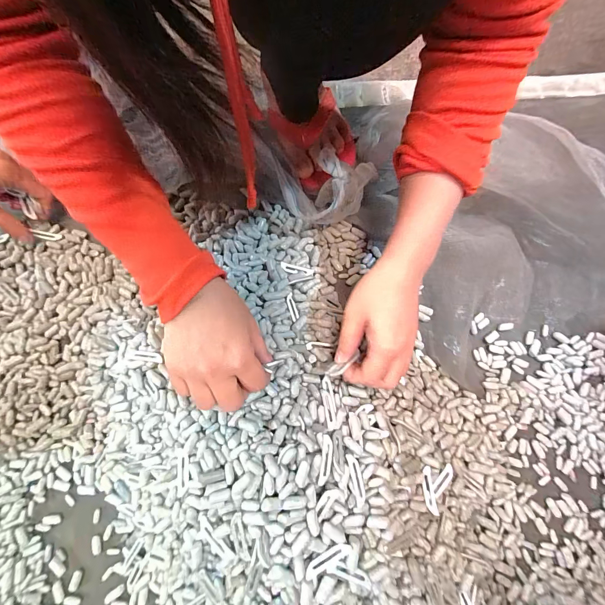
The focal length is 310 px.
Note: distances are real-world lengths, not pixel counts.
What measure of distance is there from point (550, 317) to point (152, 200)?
1.560ft

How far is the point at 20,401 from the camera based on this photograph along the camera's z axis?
35.5 centimetres

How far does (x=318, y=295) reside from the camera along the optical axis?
377 millimetres

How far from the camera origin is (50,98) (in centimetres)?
20.8

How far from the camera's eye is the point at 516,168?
390 millimetres

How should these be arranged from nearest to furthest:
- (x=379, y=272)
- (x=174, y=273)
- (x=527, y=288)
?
(x=174, y=273) → (x=379, y=272) → (x=527, y=288)

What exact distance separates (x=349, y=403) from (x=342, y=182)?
239 mm

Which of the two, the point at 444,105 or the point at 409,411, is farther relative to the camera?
the point at 409,411

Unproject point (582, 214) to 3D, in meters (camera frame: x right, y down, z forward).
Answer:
(0.317, -0.100, 0.353)

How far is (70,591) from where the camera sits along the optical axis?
32.3cm

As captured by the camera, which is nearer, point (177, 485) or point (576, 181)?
point (177, 485)

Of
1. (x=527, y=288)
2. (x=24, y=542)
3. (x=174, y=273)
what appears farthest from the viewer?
(x=527, y=288)

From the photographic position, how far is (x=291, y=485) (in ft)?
0.844

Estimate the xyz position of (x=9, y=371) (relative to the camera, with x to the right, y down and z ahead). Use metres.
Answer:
(-0.344, 0.081, 0.366)

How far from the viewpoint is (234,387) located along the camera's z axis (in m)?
0.262

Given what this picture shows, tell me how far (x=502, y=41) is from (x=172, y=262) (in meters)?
0.293

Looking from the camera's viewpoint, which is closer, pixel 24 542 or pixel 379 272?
pixel 379 272

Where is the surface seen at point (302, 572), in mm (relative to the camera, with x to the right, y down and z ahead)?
(0, 211, 243)

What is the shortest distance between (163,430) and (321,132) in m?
0.398

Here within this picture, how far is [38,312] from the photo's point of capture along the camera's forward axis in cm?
38.1

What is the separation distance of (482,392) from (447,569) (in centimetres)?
17.8

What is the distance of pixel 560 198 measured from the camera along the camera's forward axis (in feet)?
1.206

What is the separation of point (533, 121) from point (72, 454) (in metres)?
0.646
